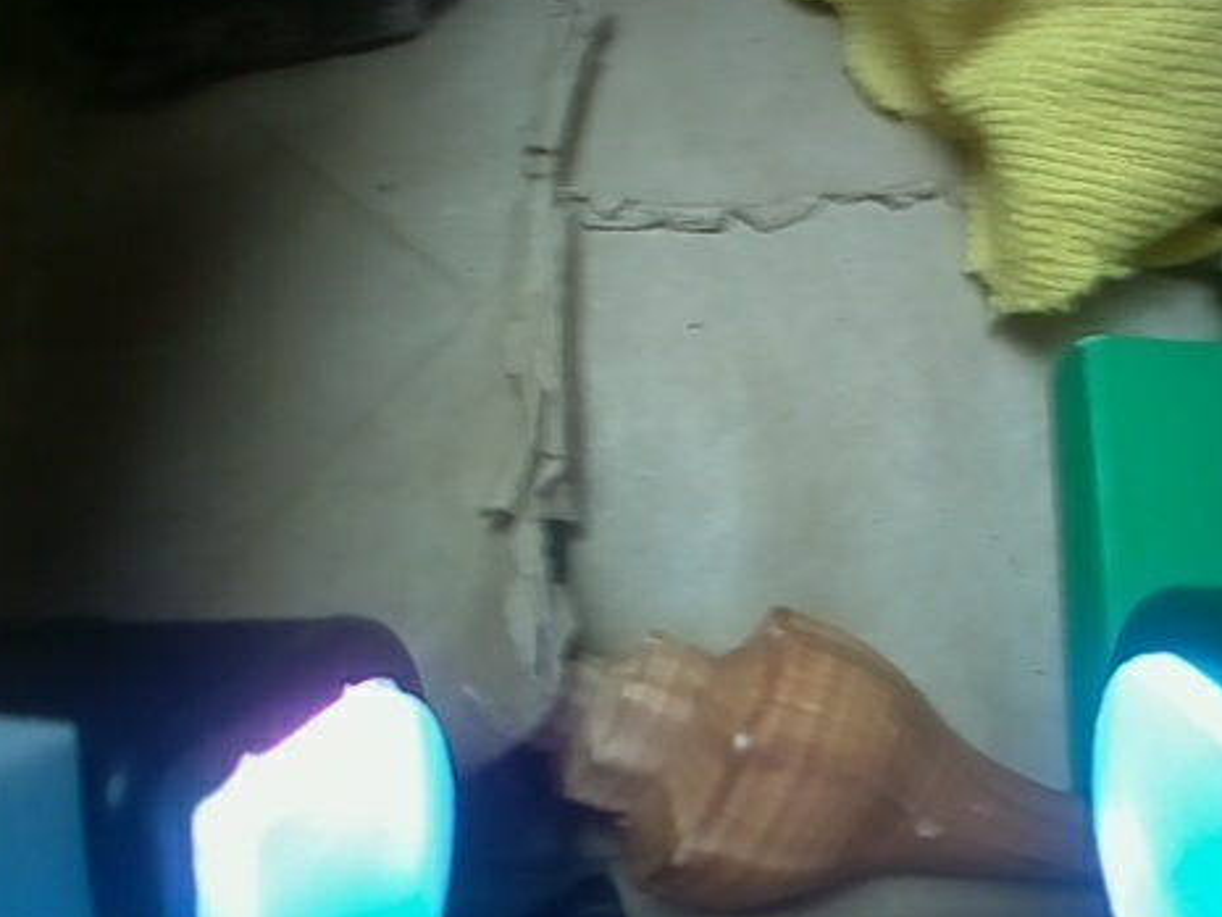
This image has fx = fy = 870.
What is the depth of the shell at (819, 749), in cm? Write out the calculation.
True span ≈ 2.9 cm
Endpoints: (807, 618), (833, 890)
Span in pixels = √((833 - 807)² + (890 - 618)²) = 273 px
Depth = focal length × true span / span in pixels = 870 × 2.9 / 273 = 9.2 cm
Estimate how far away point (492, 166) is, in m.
0.143
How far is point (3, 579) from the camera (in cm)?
12.0
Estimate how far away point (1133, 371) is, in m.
0.119
